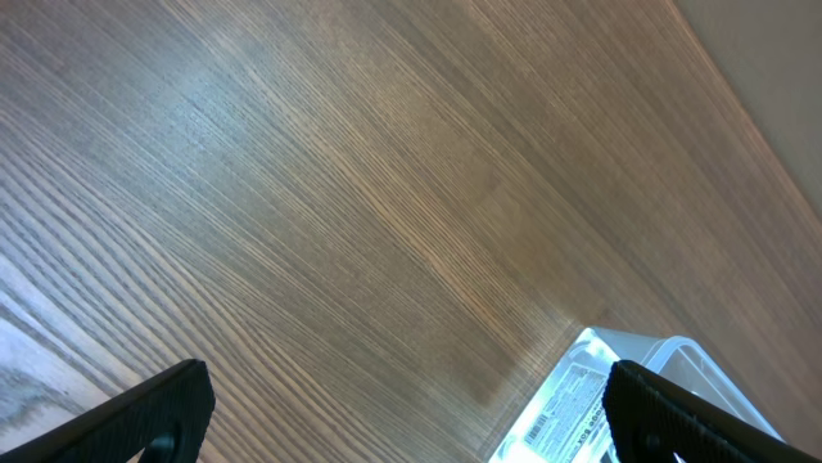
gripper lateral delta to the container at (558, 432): 111mm right
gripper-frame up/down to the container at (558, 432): 200mm down
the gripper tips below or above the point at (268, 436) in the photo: above
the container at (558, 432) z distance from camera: 312mm
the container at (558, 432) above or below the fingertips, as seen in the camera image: below
